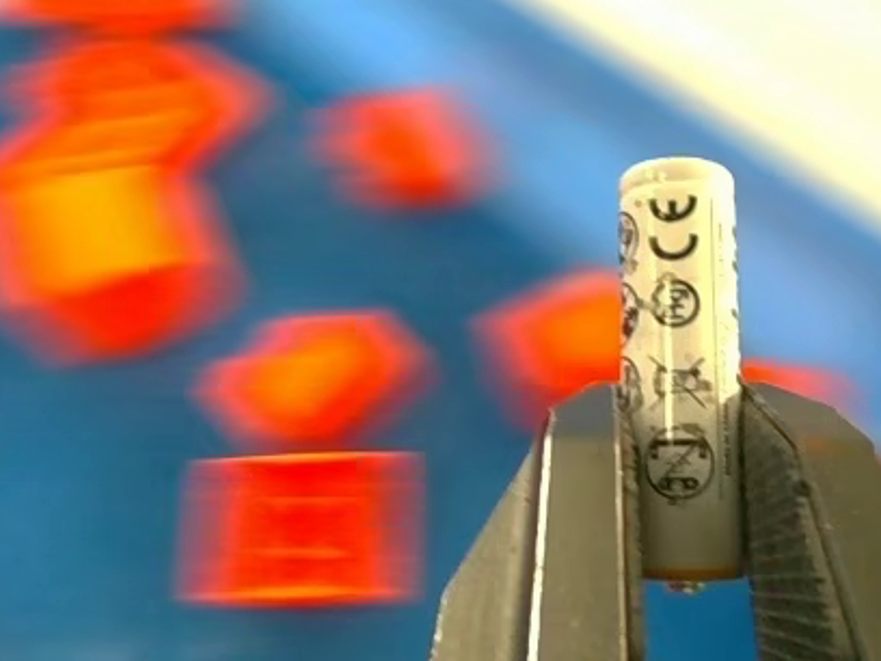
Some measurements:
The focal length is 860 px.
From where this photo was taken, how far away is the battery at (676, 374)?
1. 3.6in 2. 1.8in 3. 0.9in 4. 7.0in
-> 1.
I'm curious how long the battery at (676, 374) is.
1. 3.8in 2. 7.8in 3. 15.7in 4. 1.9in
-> 4.
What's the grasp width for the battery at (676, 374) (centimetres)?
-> 1.3cm.
